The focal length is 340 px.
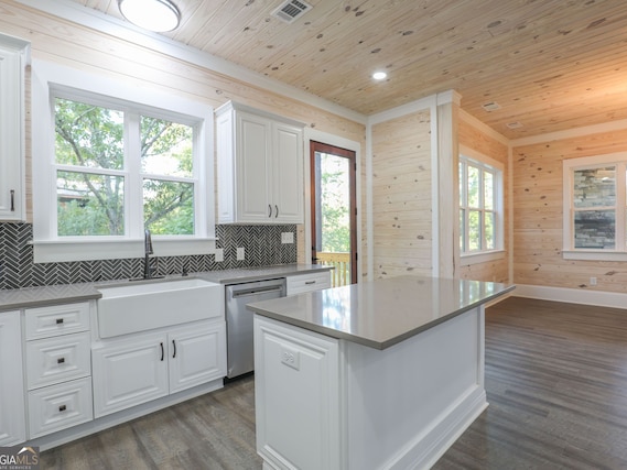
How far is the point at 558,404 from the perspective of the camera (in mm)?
2366

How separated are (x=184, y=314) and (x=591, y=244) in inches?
249

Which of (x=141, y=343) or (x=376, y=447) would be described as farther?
(x=141, y=343)

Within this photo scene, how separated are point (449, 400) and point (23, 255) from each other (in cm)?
291

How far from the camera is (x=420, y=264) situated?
425 cm

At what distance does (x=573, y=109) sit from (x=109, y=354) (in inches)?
237

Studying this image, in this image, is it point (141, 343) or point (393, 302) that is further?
point (141, 343)

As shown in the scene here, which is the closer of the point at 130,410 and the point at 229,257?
the point at 130,410

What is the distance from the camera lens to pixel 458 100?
13.3ft

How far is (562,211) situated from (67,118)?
687cm

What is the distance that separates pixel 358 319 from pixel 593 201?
606cm

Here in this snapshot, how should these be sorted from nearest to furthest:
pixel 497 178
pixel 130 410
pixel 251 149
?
pixel 130 410, pixel 251 149, pixel 497 178

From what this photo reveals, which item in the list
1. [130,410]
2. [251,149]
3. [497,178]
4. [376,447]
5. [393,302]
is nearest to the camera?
[376,447]

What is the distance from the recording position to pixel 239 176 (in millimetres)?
3102

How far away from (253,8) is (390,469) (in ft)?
9.94

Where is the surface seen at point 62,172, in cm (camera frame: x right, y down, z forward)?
(-186, -47, 255)

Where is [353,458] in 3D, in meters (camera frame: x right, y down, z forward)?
(0.17, 0.92, 1.39)

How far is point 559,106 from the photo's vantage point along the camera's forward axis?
4.46 m

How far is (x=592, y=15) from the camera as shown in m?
2.52

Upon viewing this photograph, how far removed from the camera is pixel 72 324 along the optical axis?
2055 mm

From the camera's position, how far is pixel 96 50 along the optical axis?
2.60m

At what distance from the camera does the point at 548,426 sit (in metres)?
2.11

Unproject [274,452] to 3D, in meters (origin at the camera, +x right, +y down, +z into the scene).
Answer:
(-0.19, 1.06, 1.65)
